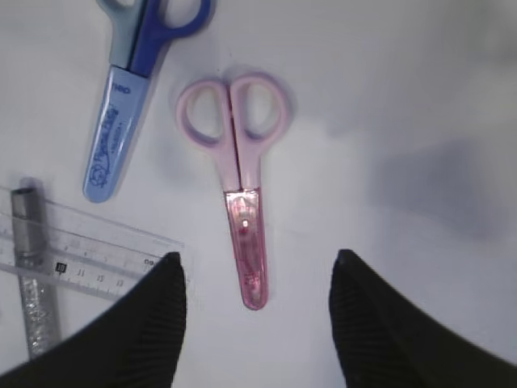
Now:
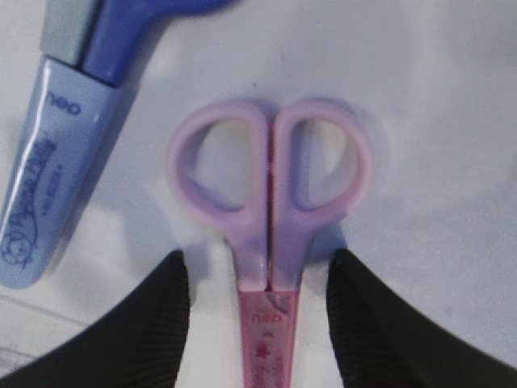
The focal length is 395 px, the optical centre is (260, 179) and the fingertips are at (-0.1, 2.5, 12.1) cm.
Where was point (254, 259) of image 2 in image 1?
[230, 170]
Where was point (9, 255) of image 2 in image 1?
[93, 180]
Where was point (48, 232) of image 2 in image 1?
[115, 163]
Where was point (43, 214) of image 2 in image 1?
[112, 152]
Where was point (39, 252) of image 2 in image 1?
[111, 176]
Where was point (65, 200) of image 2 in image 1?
[123, 143]
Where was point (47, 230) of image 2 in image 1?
[114, 162]
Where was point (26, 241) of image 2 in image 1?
[103, 170]
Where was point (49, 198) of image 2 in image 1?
[115, 142]
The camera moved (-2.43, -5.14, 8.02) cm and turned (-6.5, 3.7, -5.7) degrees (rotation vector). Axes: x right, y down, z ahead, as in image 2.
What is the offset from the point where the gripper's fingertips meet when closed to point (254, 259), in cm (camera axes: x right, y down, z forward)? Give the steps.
Match in image 1: (230, 170)
Lens distortion: small
Without the rotation = (230, 170) rotated by (6.5, -3.7, 5.7) degrees = (207, 120)
Parallax in y = 120 − 259 = -139 px
Pixels from centre = 120 − 179 = -59 px
Depth = (focal length × move down − pixels from centre × move ahead) ÷ parallax = (395 × (-5.14) − (-59) × 8.02) ÷ (-139) = (-2030.3 − (-473.18)) ÷ (-139) = -1557.12 ÷ (-139) = 11.2 cm
Right of the camera = (x − centre x) × depth ÷ focal length = (254 − 260) × 11.2 ÷ 395 = -0.2 cm
Down from the camera = (y − centre y) × depth ÷ focal length = (259 − 179) × 11.2 ÷ 395 = 2.3 cm
Offset = (right, down, depth) − fingertips = (-0.2, 2.3, 11.2) − (-0.1, 2.5, 12.1) = (-0.1, -0.2, -0.9) cm
If I closed now, would that point be between the fingertips? yes
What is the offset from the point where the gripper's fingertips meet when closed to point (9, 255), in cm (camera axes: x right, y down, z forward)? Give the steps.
Match in image 1: (93, 180)
Lens distortion: small
Without the rotation = (93, 180) rotated by (6.5, -3.7, 5.7) degrees = (63, 116)
Parallax in y = 116 − 255 = -139 px
Pixels from centre = 116 − 179 = -63 px
Depth = (focal length × move down − pixels from centre × move ahead) ÷ parallax = (395 × (-5.14) − (-63) × 8.02) ÷ (-139) = (-2030.3 − (-505.26)) ÷ (-139) = -1525.04 ÷ (-139) = 11.0 cm
Right of the camera = (x − centre x) × depth ÷ focal length = (9 − 260) × 11.0 ÷ 395 = -7.0 cm
Down from the camera = (y − centre y) × depth ÷ focal length = (255 − 179) × 11.0 ÷ 395 = 2.1 cm
Offset = (right, down, depth) − fingertips = (-7.0, 2.1, 11.0) − (-0.1, 2.5, 12.1) = (-6.9, -0.4, -1.1) cm
If I closed now, would that point be between the fingertips? no
